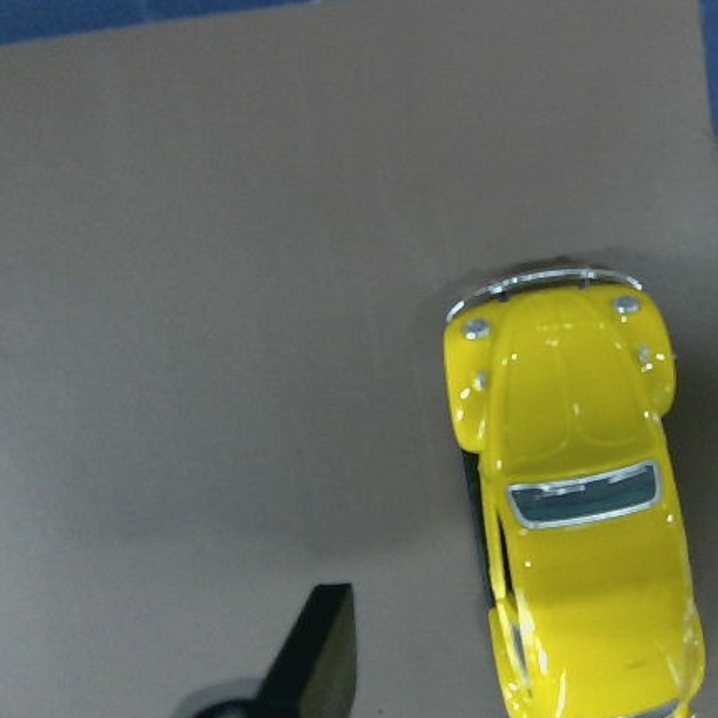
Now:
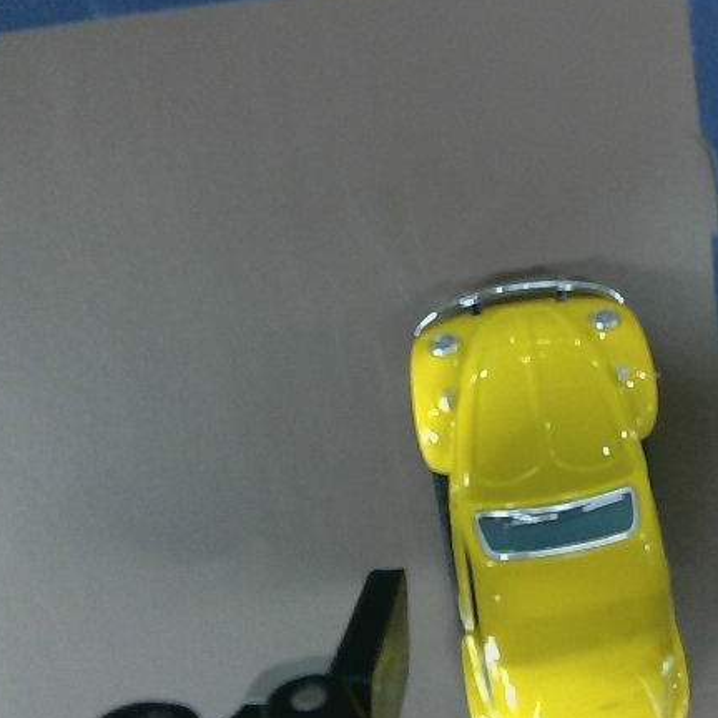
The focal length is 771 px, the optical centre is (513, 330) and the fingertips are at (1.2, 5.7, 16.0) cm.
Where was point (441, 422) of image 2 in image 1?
[473, 402]
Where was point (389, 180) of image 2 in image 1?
[421, 174]
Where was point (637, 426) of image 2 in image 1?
[656, 404]
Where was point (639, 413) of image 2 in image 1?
[658, 392]
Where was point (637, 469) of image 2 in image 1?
[658, 444]
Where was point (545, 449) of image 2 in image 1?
[573, 425]
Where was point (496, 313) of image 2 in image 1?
[523, 299]
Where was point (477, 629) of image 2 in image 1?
[510, 595]
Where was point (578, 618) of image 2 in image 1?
[605, 583]
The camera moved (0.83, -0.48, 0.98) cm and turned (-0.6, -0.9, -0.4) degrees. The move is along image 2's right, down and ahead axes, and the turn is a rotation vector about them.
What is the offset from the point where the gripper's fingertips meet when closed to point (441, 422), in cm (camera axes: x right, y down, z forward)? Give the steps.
Same point in image 1: (473, 402)
Lens distortion: small
Corrected for the turn = (473, 402) rotated by (0.6, 0.9, 0.4) degrees = (485, 394)
Disparity in x = 485 - 441 = 44 px
Pixels from centre = 485 - 513 = -28 px
Depth = (focal length · move right - pixels from centre · move ahead) / disparity = (771 · 0.83 - (-28) · 0.98) / 44 = (639.93 - (-27.44)) / 44 = 667.37 / 44 = 15.2 cm
Right of the camera = (x - centre x) · depth / focal length = (441 - 513) · 15.2 / 771 = -1.4 cm
Down from the camera = (y - centre y) · depth / focal length = (422 - 330) · 15.2 / 771 = 1.8 cm
Offset = (right, down, depth) - fingertips = (-1.4, 1.8, 15.2) - (1.2, 5.7, 16.0) = (-2.6, -3.9, -0.8) cm
Would closing now pinch that exact spot? no
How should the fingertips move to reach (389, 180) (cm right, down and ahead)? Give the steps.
Same point in image 1: (421, 174)
Lens distortion: small
Corrected for the turn = (421, 174) rotated by (0.6, 0.9, 0.4) degrees = (434, 165)
Disparity in x = 434 - 389 = 45 px
Pixels from centre = 434 - 513 = -79 px
Depth = (focal length · move right - pixels from centre · move ahead) / disparity = (771 · 0.83 - (-79) · 0.98) / 45 = (639.93 - (-77.42)) / 45 = 717.35 / 45 = 15.9 cm
Right of the camera = (x - centre x) · depth / focal length = (389 - 513) · 15.9 / 771 = -2.6 cm
Down from the camera = (y - centre y) · depth / focal length = (180 - 330) · 15.9 / 771 = -3.1 cm
Offset = (right, down, depth) - fingertips = (-2.6, -3.1, 15.9) - (1.2, 5.7, 16.0) = (-3.8, -8.8, -0.1) cm
Would closing now pinch that exact spot? no
